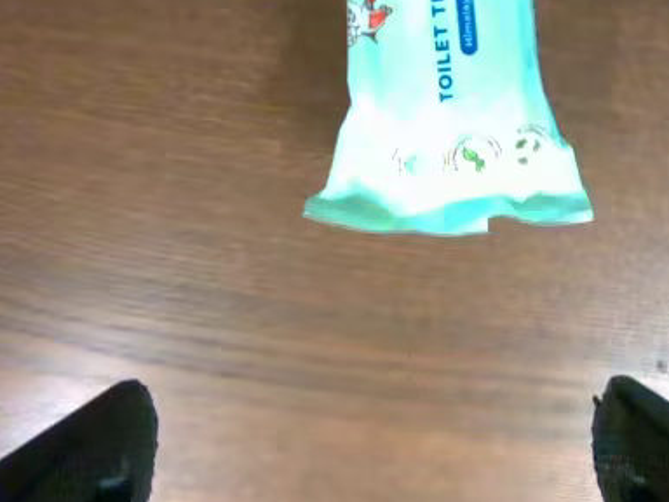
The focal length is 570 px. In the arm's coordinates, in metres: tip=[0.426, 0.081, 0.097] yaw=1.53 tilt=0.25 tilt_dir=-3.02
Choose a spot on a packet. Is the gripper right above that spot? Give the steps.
Packet: at (452, 152)
Going straight down, the gripper lands at: (402, 248)
Offset right in the picture: about 0.013 m
Offset up in the picture: about 0.039 m
Picture right, in the arm's axes = (cos(yaw), sin(yaw)) = (cos(1.53), sin(1.53)) = (0.041, 0.999)
Picture up, in the arm's axes = (-sin(yaw), cos(yaw)) = (-0.999, 0.041)
Move = offset right * picture right + offset up * picture up = 0.013 * (0.041, 0.999) + 0.039 * (-0.999, 0.041) = (-0.038, 0.015) m
New position = tip + move = (0.426, 0.081) + (-0.038, 0.015) = (0.388, 0.096) m
Length of the move = sqrt((-0.038)^2 + 0.015^2) = 0.041 m
Lined up (within 0.02 m)? 0.041 >= 0.02, so no
